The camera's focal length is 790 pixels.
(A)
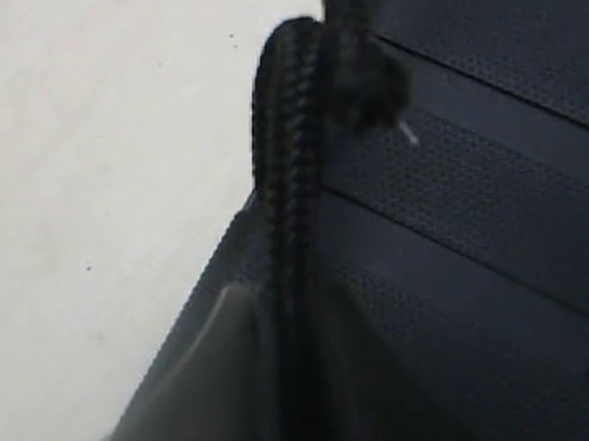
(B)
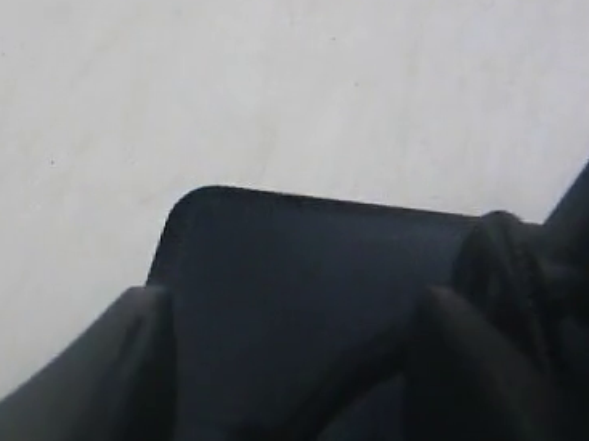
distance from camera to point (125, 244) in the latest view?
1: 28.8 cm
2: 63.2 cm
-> 1
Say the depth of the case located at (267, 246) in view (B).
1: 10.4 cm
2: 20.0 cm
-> 2
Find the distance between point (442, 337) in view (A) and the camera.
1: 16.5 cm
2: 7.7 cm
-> 1
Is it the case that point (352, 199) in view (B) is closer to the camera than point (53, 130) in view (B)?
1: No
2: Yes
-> 2
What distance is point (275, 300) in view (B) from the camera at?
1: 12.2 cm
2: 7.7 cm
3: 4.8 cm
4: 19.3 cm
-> 4
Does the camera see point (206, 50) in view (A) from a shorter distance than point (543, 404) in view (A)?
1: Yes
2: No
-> 2
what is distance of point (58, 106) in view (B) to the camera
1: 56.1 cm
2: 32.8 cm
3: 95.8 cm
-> 2
